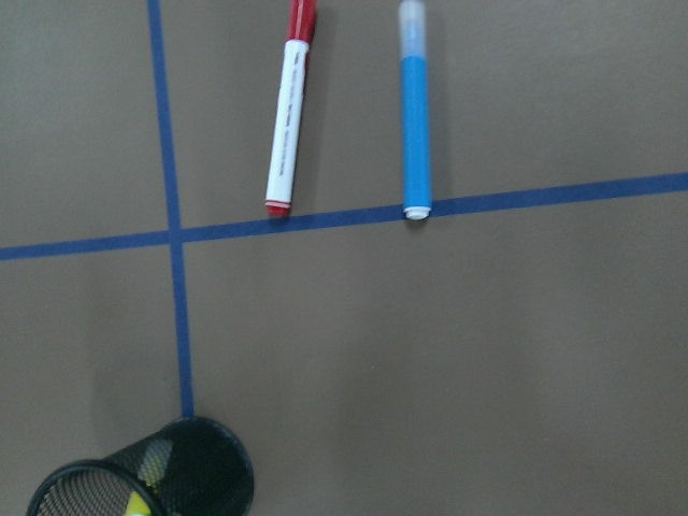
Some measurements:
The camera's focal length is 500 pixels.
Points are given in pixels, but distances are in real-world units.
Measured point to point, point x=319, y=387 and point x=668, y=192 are 9.1 in apart.
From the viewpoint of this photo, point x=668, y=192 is 10.6 in away.
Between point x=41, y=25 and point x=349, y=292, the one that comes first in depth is point x=349, y=292.
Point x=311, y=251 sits 12.7 in from the camera.
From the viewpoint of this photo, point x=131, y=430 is 13.9 in away.
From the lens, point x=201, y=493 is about 11.1 in away.
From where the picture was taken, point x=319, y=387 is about 12.5 in away.
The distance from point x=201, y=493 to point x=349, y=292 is 5.7 in.
